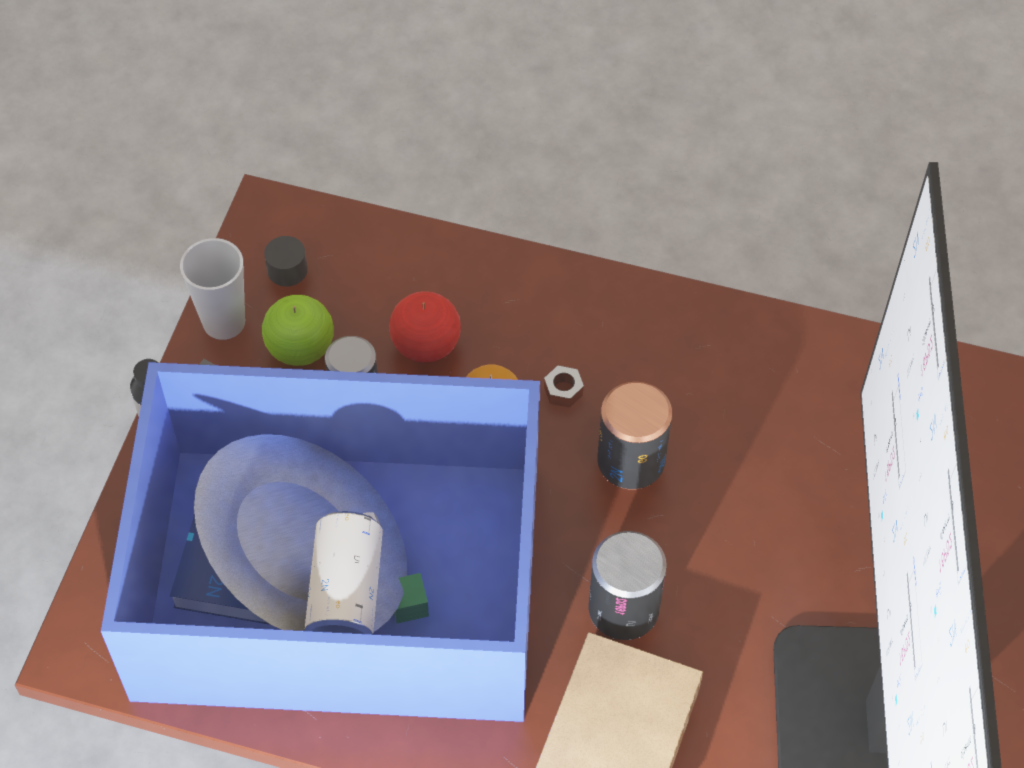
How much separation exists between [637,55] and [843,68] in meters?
0.344

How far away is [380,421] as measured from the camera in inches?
81.32

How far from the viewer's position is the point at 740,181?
3155 mm

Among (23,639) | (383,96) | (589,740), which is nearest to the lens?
(589,740)

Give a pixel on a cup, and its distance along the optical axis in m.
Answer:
(216, 286), 2.220 m

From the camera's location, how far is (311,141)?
3194 mm

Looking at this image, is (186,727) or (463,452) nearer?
(186,727)

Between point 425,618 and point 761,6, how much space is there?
5.456ft

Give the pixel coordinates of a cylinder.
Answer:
[286, 261]

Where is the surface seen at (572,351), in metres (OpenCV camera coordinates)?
(0.068, -0.037, 2.221)

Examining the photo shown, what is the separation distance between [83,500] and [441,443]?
93.1cm

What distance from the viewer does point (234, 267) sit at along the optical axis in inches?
85.93

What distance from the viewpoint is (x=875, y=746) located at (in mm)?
1947

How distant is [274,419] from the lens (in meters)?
2.074

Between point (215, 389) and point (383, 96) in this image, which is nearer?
point (215, 389)

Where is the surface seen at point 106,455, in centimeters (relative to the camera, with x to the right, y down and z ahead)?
(-59.5, 10.5, 288.5)

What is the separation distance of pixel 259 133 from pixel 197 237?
0.225 m

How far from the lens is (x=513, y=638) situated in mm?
2032

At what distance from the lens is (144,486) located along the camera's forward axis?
1967 mm
